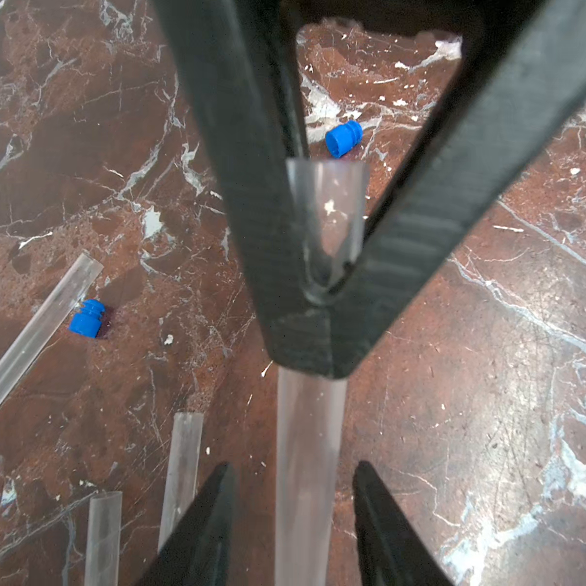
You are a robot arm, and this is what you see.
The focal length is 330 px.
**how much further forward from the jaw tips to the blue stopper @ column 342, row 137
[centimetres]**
15.9 centimetres

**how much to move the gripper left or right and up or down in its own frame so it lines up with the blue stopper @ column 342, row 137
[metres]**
Right by 0.030 metres, up by 0.075 metres

